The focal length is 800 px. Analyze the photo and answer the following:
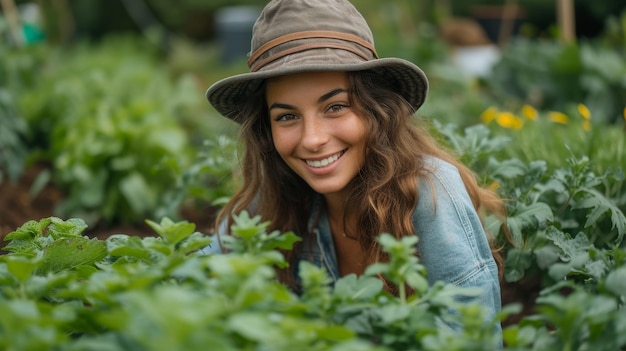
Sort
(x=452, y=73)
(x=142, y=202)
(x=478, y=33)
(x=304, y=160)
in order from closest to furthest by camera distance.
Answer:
(x=304, y=160), (x=142, y=202), (x=452, y=73), (x=478, y=33)

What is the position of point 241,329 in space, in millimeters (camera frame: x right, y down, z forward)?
(-103, 222, 1155)

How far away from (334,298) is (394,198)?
91cm

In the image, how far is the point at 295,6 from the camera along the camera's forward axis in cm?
232

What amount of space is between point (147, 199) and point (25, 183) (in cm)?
98

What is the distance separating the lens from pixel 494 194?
8.20 feet

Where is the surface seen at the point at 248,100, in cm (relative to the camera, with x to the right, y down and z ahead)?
(-21, -24, 259)

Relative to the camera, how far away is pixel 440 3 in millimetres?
11109

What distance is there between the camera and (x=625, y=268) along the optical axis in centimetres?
160

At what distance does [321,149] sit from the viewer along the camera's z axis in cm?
233

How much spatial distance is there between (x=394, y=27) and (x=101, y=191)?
5.48 metres

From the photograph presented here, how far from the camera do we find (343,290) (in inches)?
60.6

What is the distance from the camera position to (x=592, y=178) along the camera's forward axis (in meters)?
2.43

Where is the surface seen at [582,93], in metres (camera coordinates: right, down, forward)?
(1.83, -0.56, 5.45)

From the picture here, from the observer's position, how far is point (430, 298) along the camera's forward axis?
151 cm

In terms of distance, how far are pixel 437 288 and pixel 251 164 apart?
1.26 m

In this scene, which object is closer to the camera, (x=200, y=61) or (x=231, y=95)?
(x=231, y=95)

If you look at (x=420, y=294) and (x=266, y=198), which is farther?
(x=266, y=198)

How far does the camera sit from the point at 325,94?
2.29m

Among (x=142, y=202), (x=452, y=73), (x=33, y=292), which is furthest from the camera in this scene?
(x=452, y=73)

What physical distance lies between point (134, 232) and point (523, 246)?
2244 millimetres

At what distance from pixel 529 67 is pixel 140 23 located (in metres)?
8.80

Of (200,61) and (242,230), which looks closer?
(242,230)
